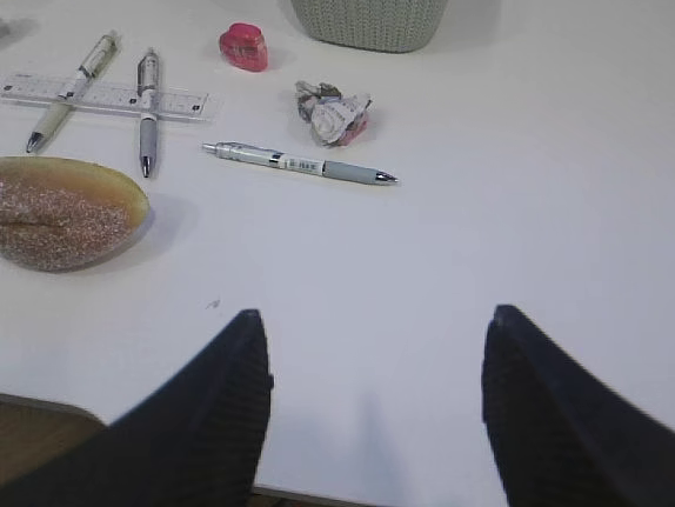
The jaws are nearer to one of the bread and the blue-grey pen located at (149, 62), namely the bread.
